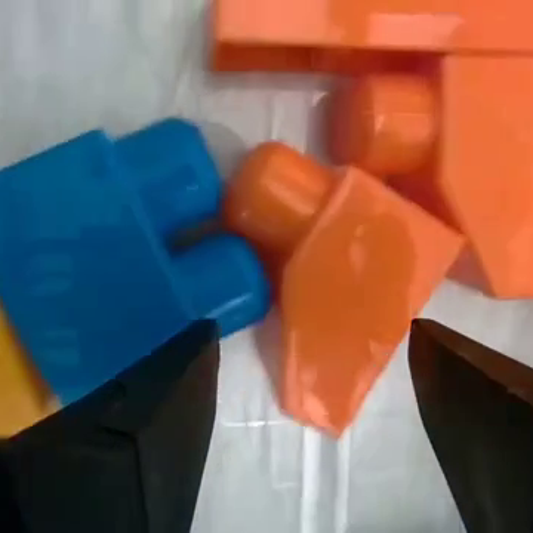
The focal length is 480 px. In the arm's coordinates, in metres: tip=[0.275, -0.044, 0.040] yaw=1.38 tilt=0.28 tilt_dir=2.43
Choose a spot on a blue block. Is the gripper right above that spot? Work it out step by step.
Blue block: at (70, 219)
Where the gripper would land: (300, 329)
Error right in the picture: about -0.054 m
Error up in the picture: about 0.028 m
Picture right, in the arm's axes = (cos(yaw), sin(yaw)) = (cos(1.38), sin(1.38)) = (0.190, 0.982)
Picture up, in the arm's axes = (-sin(yaw), cos(yaw)) = (-0.982, 0.190)
Move = error right * picture right + error up * picture up = -0.054 * (0.190, 0.982) + 0.028 * (-0.982, 0.190) = (-0.038, -0.048) m
New position = tip + move = (0.275, -0.044) + (-0.038, -0.048) = (0.237, -0.092) m
Distance to move = sqrt((-0.038)^2 + (-0.048)^2) = 0.061 m
Lined up (within 0.02 m)? 0.061 >= 0.02, so no
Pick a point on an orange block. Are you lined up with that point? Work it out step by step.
Orange block: at (366, 250)
Where the gripper would land: (300, 329)
Error right in the picture: about 0.017 m
Error up in the picture: about 0.021 m
Picture right, in the arm's axes = (cos(yaw), sin(yaw)) = (cos(1.38), sin(1.38)) = (0.190, 0.982)
Picture up, in the arm's axes = (-sin(yaw), cos(yaw)) = (-0.982, 0.190)
Move = error right * picture right + error up * picture up = 0.017 * (0.190, 0.982) + 0.021 * (-0.982, 0.190) = (-0.017, 0.021) m
New position = tip + move = (0.275, -0.044) + (-0.017, 0.021) = (0.258, -0.023) m
Distance to move = sqrt((-0.017)^2 + 0.021^2) = 0.027 m
Lined up (within 0.02 m)? 0.027 >= 0.02, so no
